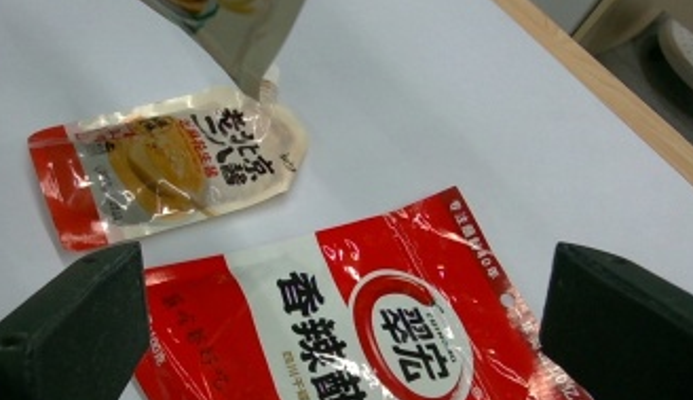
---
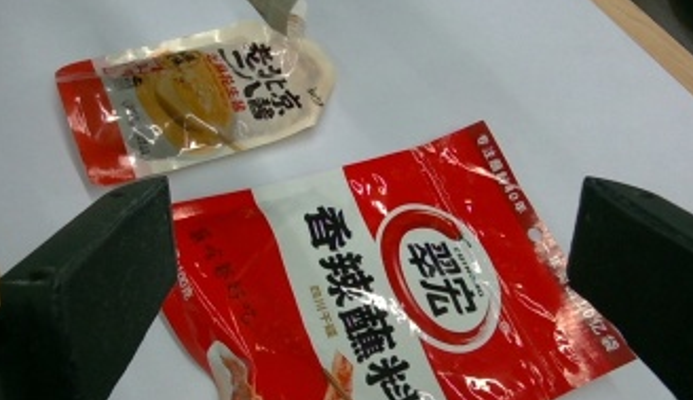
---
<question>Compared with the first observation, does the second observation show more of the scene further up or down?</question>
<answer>down</answer>
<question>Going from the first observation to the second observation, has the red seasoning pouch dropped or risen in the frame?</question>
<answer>risen</answer>
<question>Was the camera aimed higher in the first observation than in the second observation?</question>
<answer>yes</answer>
